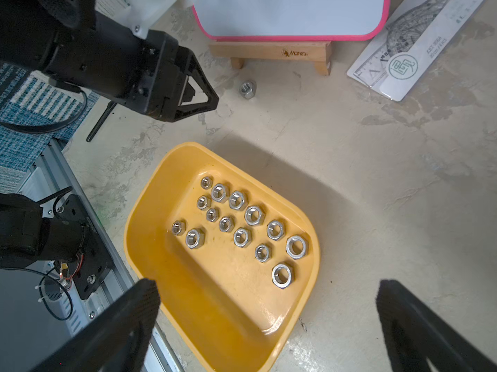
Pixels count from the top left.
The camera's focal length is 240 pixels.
Input: Looking down the gripper's axis, how far ahead of the tips is the silver nut located at column 295, row 240?
Output: 6.1 inches
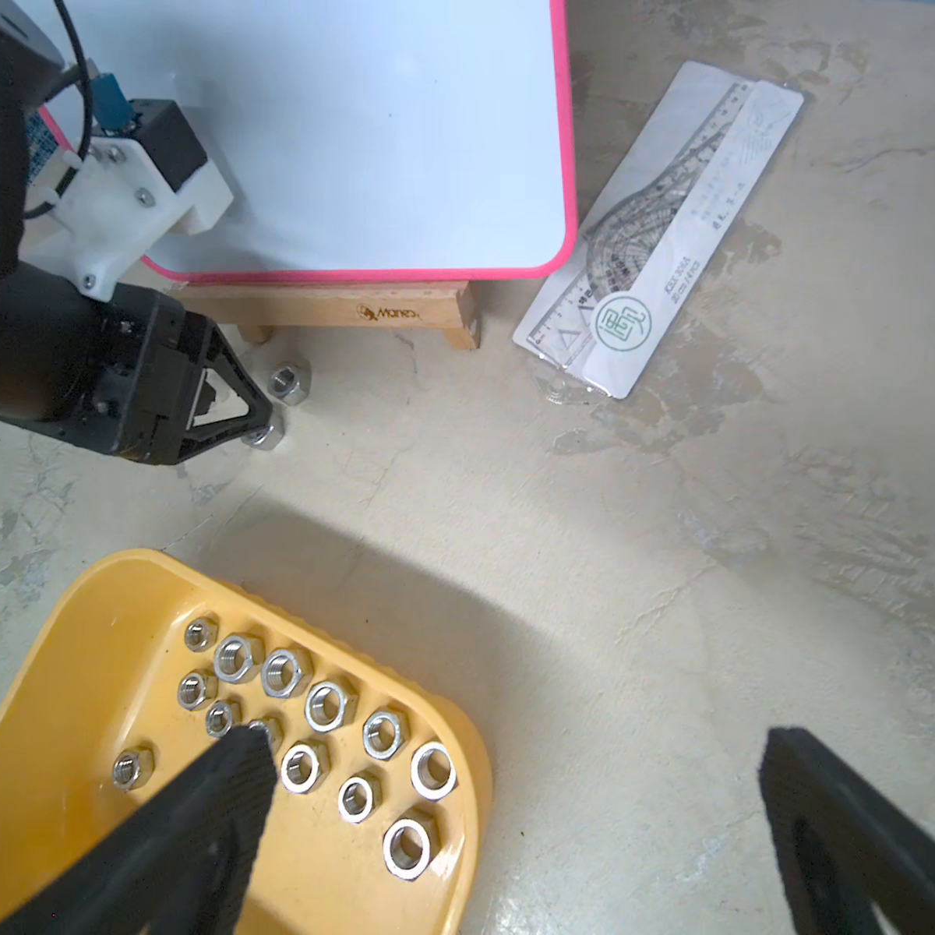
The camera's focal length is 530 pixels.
Input: Looking down the gripper's axis, how far ahead of the tips is the white packaged strip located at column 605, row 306?
Output: 10.0 inches
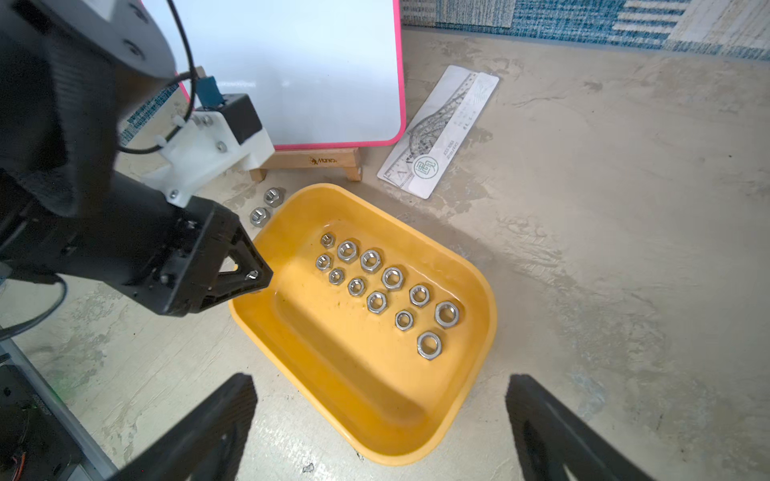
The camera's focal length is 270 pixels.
Input: Looking down the gripper's axis, how far ahead of the tips is the silver nut located at column 447, row 313?
Output: 6.4 inches
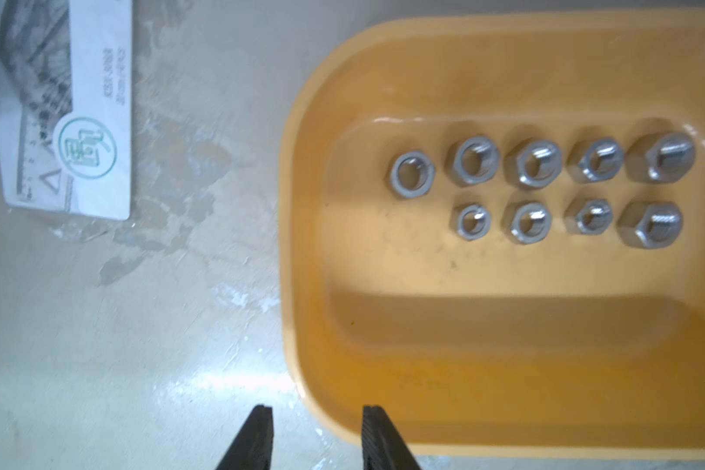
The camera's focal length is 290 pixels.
Input: Looking down the gripper's axis, how far ahead of the tips is the silver nut located at column 651, row 222?
Output: 3.8 inches
